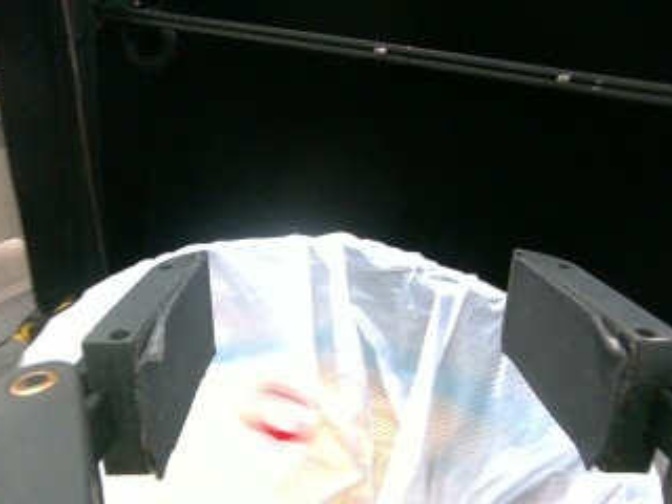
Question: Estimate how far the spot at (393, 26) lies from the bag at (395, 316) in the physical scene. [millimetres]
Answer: 1030 mm.

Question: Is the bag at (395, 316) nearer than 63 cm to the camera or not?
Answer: Yes.

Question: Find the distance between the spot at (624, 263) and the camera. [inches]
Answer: 44.9 in.

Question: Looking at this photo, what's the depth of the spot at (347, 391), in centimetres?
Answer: 32.7 cm.

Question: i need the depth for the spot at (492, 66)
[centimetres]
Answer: 107.0 cm.

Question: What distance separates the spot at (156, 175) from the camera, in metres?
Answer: 1.502 m.

